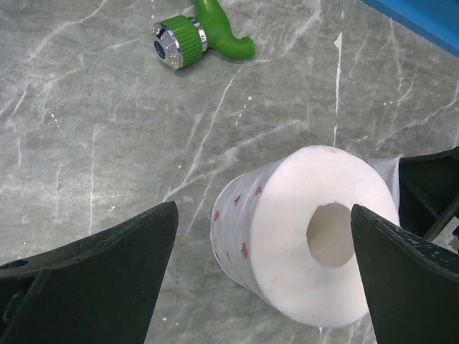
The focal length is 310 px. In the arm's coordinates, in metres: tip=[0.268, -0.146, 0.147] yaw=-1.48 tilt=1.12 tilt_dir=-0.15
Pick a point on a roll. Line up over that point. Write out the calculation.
Roll: pixel (309, 229)
Spot straight below the gripper: (200, 218)
Error right in the picture: about 0.041 m
Error up in the picture: about -0.009 m
Picture right, in the arm's axes = (cos(yaw), sin(yaw)) = (cos(-1.48), sin(-1.48)) = (0.091, -0.996)
Picture up, in the arm's axes = (-sin(yaw), cos(yaw)) = (0.996, 0.091)
Move = error right * picture right + error up * picture up = 0.041 * (0.091, -0.996) + (-0.009) * (0.996, 0.091) = (-0.005, -0.042) m
New position = tip + move = (0.268, -0.146) + (-0.005, -0.042) = (0.263, -0.188) m
Length of the move = sqrt((-0.005)^2 + (-0.042)^2) = 0.042 m
Lined up already (within 0.02 m)? 0.042 >= 0.02, so no
